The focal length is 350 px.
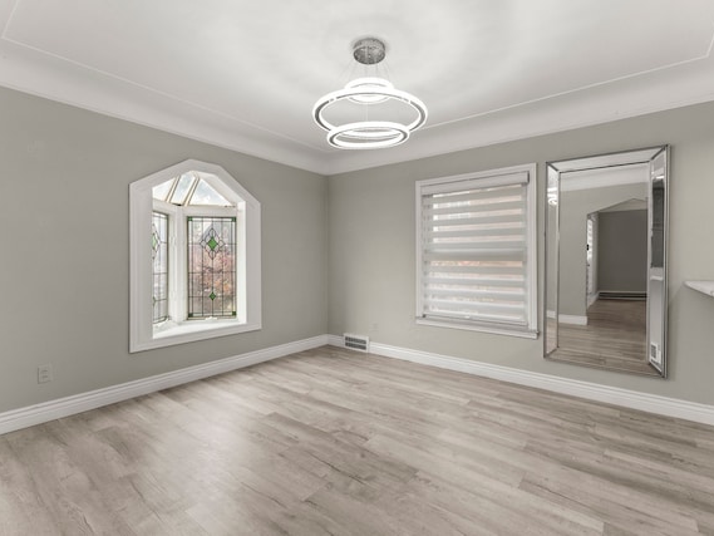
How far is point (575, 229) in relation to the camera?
3263 mm

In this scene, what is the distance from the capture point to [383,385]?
11.5ft

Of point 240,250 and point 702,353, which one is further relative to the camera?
point 240,250

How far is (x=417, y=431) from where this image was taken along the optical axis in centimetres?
257

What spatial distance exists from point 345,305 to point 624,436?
3379 mm

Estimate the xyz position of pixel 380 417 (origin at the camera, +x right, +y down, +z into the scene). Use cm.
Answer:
(20, 121, 280)

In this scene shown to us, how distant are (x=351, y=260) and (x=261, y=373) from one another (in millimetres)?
1911

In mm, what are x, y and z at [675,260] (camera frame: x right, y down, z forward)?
(2634, -61, 2769)

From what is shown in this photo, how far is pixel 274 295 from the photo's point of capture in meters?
4.53

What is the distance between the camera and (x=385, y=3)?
1.97m

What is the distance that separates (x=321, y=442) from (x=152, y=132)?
321cm

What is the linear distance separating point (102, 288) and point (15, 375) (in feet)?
2.71

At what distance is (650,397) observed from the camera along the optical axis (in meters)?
2.84

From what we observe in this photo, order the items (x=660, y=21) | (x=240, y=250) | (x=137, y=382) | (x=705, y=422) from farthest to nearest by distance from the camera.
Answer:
(x=240, y=250) > (x=137, y=382) > (x=705, y=422) > (x=660, y=21)

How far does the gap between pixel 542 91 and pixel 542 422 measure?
2.76m

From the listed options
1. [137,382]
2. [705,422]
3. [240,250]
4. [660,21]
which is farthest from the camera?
[240,250]

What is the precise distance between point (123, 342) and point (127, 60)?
233cm

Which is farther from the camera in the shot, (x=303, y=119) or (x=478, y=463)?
(x=303, y=119)

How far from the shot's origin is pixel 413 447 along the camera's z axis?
2.34m

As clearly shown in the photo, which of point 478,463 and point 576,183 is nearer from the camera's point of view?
point 478,463

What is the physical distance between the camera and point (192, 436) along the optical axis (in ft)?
8.35

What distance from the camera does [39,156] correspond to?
2779 millimetres

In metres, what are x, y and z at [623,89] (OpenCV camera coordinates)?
(2.28, -1.52, 2.89)
